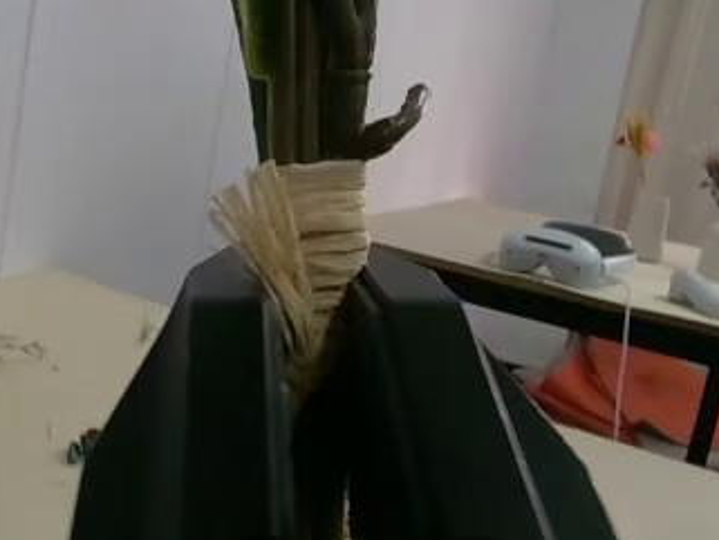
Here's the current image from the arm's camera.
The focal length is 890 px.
**So how far away from us is pixel (63, 66) in this picture? I need it in inches. No need to be exact. Write numbers in words.**
thirty-one inches

**distance camera pixel (554, 263)
I need it in inches. No need to be exact. Write numbers in words.**
fifty inches

**Please determine how far apart pixel (243, 330) and pixel (63, 66) are. I need it in inches. No need to be exact. Write numbers in words.**
thirty-one inches

